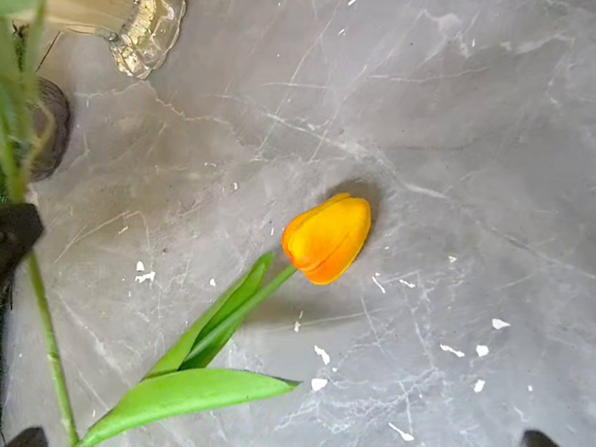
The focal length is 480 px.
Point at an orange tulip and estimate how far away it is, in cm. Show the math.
Location: (323, 238)
Edges: (297, 268), (364, 200)
Apparent size = sqrt((364 - 297)^2 + (268 - 200)^2) = 95 px
Real size: about 4.6 cm
Distance from the camera = focal length * real size / apparent size = 480 * 4.6 / 95 = 23.2 cm
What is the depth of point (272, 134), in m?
0.304
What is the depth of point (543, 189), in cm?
20.2
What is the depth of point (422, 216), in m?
0.232
